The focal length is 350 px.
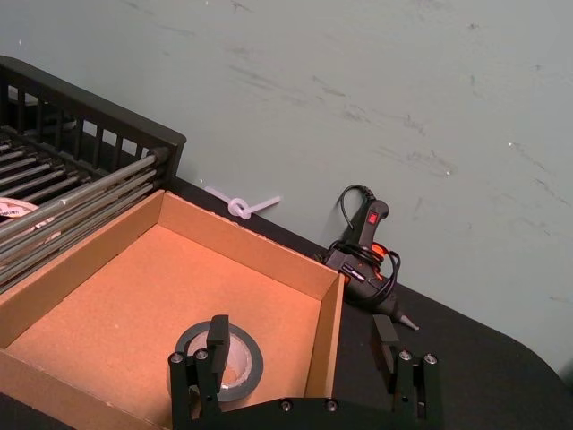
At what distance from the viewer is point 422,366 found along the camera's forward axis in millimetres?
151

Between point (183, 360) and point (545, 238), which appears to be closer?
point (183, 360)

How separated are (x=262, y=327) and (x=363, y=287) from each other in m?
0.119

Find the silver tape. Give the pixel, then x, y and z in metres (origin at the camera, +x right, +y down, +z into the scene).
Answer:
(254, 365), at (-0.023, 0.097, 0.235)

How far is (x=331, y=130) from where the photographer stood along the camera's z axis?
1.278ft

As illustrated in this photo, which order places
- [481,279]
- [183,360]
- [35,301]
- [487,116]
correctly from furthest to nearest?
1. [481,279]
2. [487,116]
3. [35,301]
4. [183,360]

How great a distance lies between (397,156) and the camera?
1.258 feet

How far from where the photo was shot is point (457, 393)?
321 mm

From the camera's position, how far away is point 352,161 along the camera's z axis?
39.8cm

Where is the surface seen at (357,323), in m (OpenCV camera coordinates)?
(0.069, 0.104, 0.352)

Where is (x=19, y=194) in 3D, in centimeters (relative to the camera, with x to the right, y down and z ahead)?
(-24.3, -2.3, 31.5)

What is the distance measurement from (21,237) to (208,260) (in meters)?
0.165

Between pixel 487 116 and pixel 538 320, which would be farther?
pixel 538 320

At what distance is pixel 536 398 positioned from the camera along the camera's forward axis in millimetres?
359

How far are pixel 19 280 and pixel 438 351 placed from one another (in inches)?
14.38

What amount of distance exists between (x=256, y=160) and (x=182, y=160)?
10.2 centimetres

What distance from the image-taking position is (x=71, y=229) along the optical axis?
0.244 meters

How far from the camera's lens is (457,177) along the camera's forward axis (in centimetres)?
37.7
